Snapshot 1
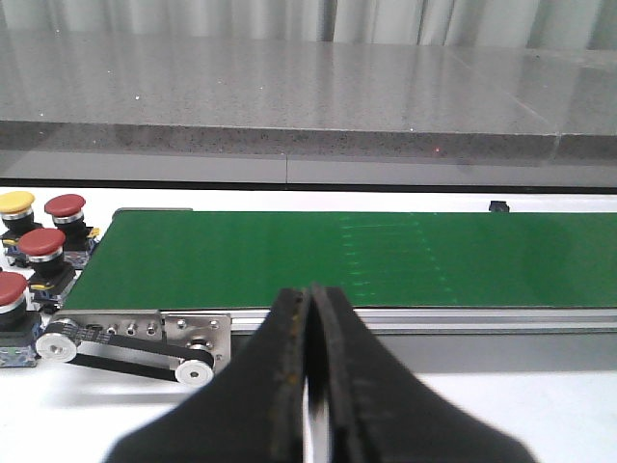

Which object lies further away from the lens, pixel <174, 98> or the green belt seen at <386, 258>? Pixel <174, 98>, it's more distant.
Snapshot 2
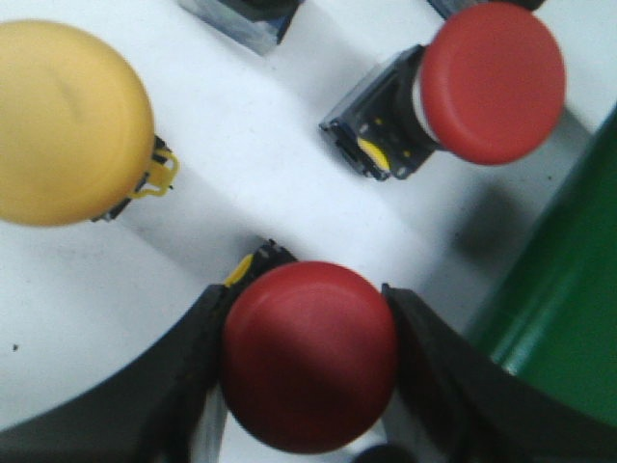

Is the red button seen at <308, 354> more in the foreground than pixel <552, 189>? Yes.
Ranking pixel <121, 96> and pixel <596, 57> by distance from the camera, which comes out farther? That's pixel <596, 57>.
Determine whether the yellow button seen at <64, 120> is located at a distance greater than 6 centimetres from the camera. Yes.
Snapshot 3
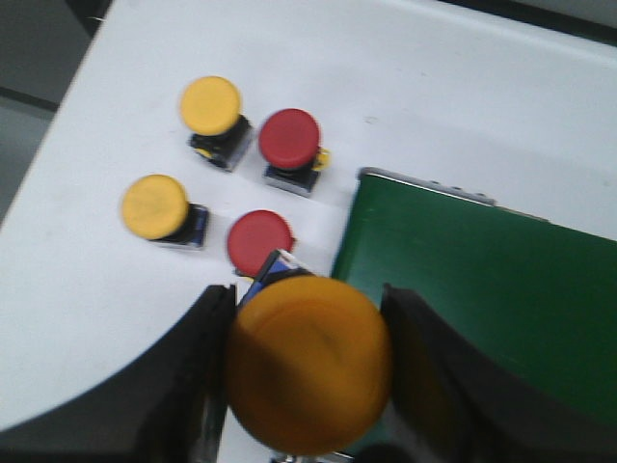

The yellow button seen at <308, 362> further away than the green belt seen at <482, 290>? No.
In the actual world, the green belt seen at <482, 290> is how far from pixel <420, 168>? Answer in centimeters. I get 11.8 centimetres.
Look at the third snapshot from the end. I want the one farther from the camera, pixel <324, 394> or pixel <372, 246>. That's pixel <372, 246>.
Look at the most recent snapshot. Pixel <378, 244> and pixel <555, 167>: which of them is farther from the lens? Farther: pixel <555, 167>
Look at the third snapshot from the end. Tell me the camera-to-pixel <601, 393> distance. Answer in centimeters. 39.3 centimetres, roughly.
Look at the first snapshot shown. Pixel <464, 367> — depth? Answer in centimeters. The depth is 41.2 centimetres.
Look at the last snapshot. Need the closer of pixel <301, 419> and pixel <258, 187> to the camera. Closer: pixel <301, 419>
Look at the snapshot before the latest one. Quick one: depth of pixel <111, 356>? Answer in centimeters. It's roughly 16.1 centimetres from the lens.
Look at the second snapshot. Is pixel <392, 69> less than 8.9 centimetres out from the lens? No.
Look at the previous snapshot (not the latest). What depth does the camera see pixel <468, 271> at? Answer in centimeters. 19.8 centimetres from the camera.
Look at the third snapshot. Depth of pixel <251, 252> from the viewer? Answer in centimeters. Maybe 26.5 centimetres.
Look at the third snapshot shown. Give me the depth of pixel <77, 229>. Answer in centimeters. It's about 34.4 centimetres away.
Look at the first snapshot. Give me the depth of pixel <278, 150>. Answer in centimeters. Around 64.8 centimetres.
